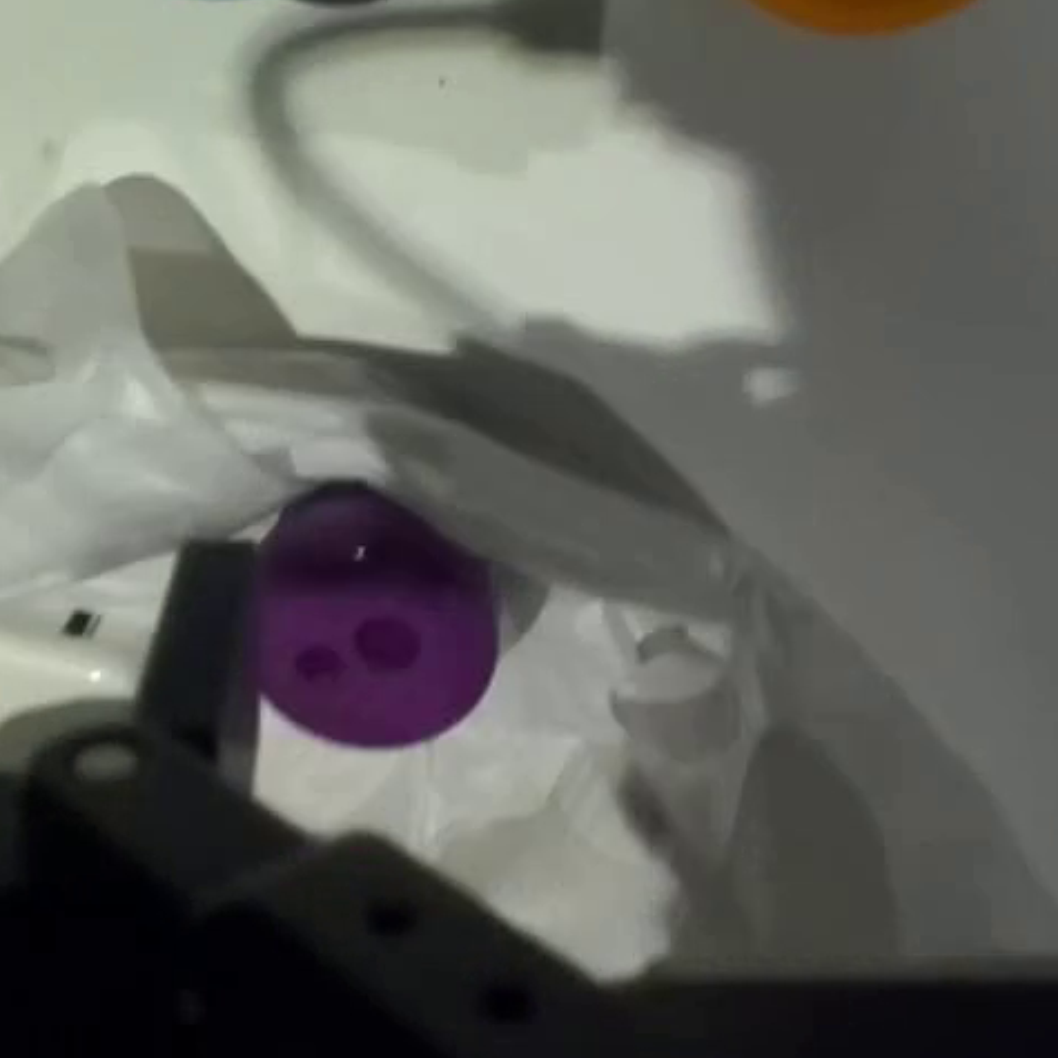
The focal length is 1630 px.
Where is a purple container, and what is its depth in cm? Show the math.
Pixel: (379, 640)
Edge pixels: (377, 495), (377, 747)
Size in pixels = 747 - 495 = 252 px
Actual size: about 4.5 cm
Distance = focal length * actual size / size in pixels = 1630 * 4.5 / 252 = 29.1 cm
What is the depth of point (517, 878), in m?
0.329
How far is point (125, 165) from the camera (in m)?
0.305
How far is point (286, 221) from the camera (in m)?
0.305
